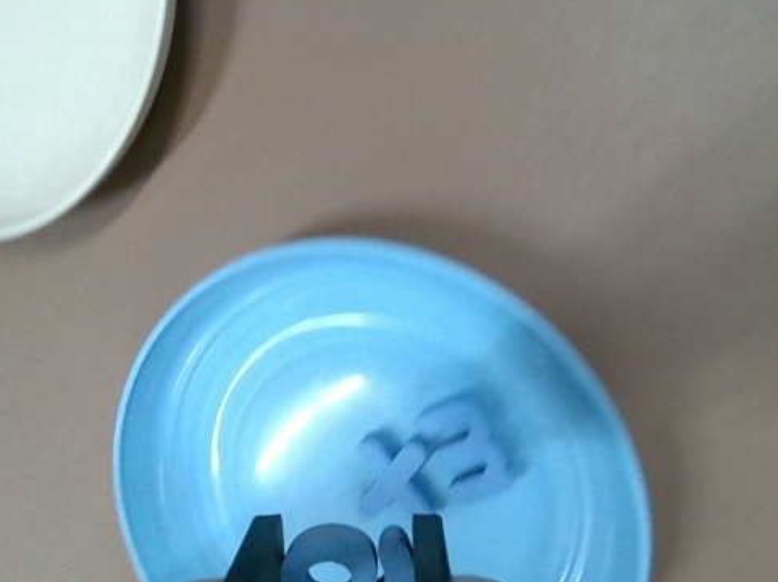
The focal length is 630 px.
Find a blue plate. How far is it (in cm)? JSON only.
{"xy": [322, 344], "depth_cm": 23.2}
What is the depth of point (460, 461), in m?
0.223
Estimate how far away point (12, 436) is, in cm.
30.0
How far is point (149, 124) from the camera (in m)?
0.247
